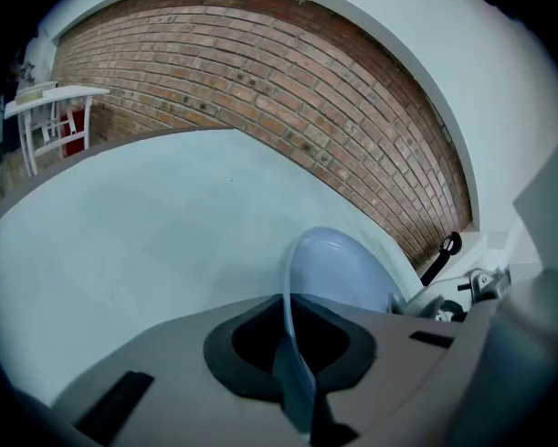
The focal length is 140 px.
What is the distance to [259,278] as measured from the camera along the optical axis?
12.5cm

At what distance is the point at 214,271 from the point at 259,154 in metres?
0.40

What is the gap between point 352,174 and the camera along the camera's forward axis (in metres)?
0.59

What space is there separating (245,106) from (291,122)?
8.19 inches

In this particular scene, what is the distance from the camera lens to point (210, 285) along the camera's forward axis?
96 millimetres

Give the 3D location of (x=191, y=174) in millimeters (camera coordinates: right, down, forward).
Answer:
(-125, -71, 174)

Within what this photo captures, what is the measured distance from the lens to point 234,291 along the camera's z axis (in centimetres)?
10.4

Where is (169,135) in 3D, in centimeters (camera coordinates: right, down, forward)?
(-22.6, -18.1, 21.4)

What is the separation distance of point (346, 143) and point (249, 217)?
58.6cm

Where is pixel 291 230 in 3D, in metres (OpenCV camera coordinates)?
(0.019, 0.011, 0.209)

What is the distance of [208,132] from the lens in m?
0.33

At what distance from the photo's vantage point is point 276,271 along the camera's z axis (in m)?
0.14

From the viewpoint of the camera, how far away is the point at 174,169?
162 mm

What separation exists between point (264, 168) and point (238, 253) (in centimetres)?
26.6

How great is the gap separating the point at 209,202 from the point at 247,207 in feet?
0.17

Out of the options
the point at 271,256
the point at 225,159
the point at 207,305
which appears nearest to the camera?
the point at 207,305

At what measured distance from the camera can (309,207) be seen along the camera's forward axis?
0.31 meters

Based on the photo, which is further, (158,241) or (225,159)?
(225,159)

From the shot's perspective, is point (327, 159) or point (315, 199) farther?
point (327, 159)

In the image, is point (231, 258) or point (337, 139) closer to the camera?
point (231, 258)

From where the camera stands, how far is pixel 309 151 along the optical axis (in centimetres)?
56.0

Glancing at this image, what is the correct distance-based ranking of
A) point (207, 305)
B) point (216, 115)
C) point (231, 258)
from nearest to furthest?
point (207, 305) → point (231, 258) → point (216, 115)

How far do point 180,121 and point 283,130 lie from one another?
50.6 centimetres
